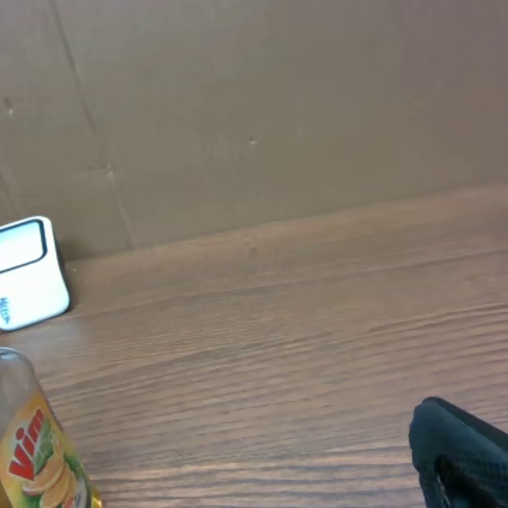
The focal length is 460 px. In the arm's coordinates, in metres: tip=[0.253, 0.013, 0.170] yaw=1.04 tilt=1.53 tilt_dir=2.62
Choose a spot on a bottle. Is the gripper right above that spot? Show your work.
Bottle: pixel (17, 466)
Going straight down, the gripper lands: below the image
Error right in the image ≈ -0.110 m
Error up in the image ≈ 0.081 m
Image right, in the arm's axes = (cos(yaw), sin(yaw)) = (cos(1.04), sin(1.04)) = (0.506, 0.862)
Image up, in the arm's axes = (-sin(yaw), cos(yaw)) = (-0.862, 0.506)
Move = error right · image right + error up · image up = -0.110 · (0.506, 0.862) + 0.081 · (-0.862, 0.506) = (-0.125, -0.054) m
Goal = tip + move = (0.253, 0.013) + (-0.125, -0.054) = (0.128, -0.041) m
Distance to move = √((-0.125)² + (-0.054)²) = 0.136 m
Lined up (within 0.02 m)? 0.136 ≥ 0.02, so no
